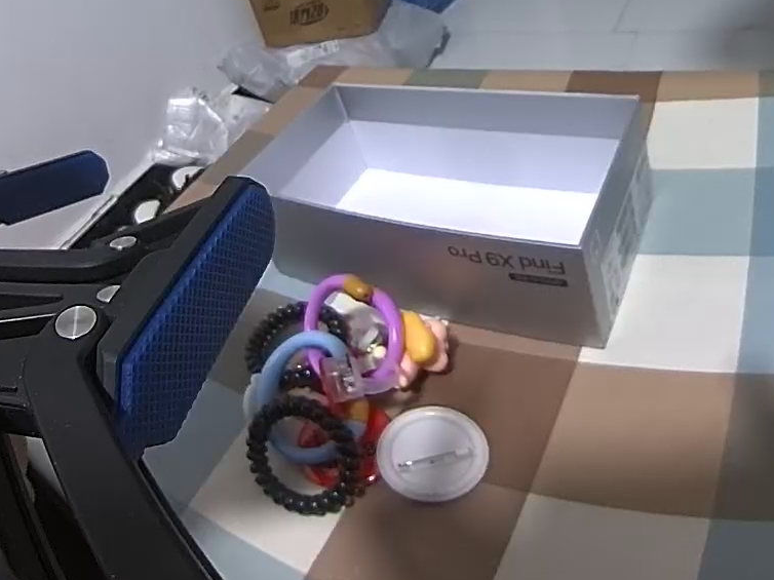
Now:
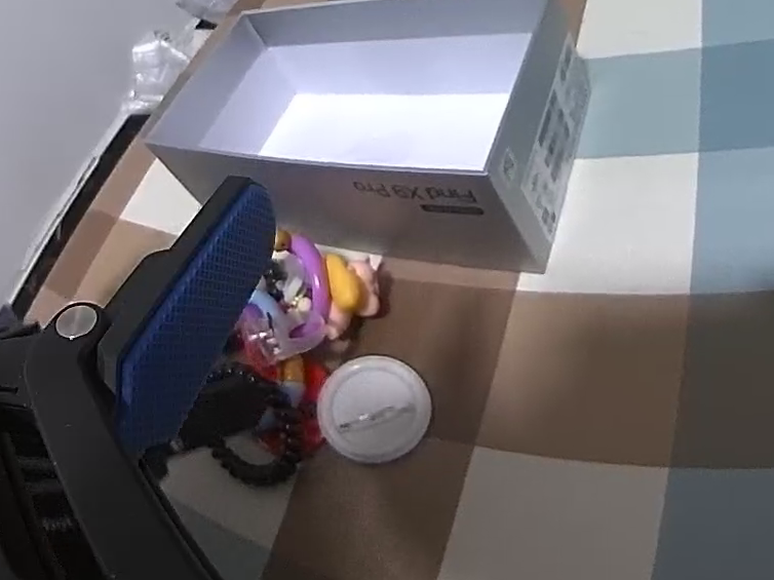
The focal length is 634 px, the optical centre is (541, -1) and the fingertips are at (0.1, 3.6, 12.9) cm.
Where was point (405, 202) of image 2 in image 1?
[494, 270]
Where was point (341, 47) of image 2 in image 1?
[423, 130]
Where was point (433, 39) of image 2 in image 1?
[517, 133]
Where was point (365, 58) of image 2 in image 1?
[447, 142]
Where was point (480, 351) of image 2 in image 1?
[539, 411]
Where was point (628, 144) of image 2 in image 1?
[686, 245]
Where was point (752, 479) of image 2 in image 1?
out of view
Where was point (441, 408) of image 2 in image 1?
[498, 458]
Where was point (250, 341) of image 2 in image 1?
[327, 377]
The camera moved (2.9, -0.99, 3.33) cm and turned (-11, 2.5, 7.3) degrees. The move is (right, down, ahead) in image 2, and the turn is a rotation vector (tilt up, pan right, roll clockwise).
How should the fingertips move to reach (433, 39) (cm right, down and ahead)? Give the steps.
Match in image 1: (517, 133)
Lens distortion: small
With the camera's turn undone = (517, 133) rotated by (11, -2.5, -7.3) degrees = (499, 13)
Disparity in x = 499 - 433 = 66 px
Pixels from centre = 499 - 541 = -42 px
Depth = (focal length * move right - pixels from centre * move ahead) / disparity = (634 * 2.9 - (-42) * 3.33) / 66 = (1838.6 - (-139.86)) / 66 = 1978.46 / 66 = 30.0 cm
Right of the camera = (x - centre x) * depth / focal length = (433 - 541) * 30.0 / 634 = -5.1 cm
Down from the camera = (y - centre y) * depth / focal length = (39 - (-1)) * 30.0 / 634 = 1.9 cm
Offset = (right, down, depth) - fingertips = (-5.1, 1.9, 30.0) - (0.1, 3.6, 12.9) = (-5.2, -1.7, 17.1) cm
If I closed now, would that point be between the fingertips? no
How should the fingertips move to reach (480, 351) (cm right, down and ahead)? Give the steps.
Match in image 1: (539, 411)
Lens distortion: too large to triangulate
Depth: about 20.0 cm
Right of the camera: about -2.2 cm
Down from the camera: about 12.5 cm
Offset = (right, down, depth) - fingertips = (-2.2, 12.5, 20.0) - (0.1, 3.6, 12.9) = (-2.3, 8.9, 7.1) cm
If I closed now, would that point be between the fingertips? no
